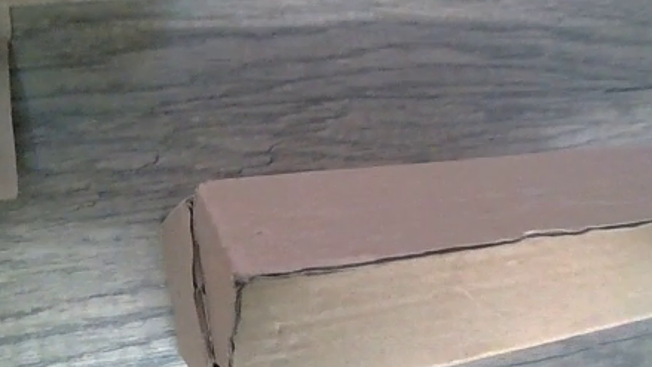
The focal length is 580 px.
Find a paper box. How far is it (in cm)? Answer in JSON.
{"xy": [287, 269], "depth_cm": 11.2}
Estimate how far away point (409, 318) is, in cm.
13.6
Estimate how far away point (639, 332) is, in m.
0.284
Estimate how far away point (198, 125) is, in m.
0.228
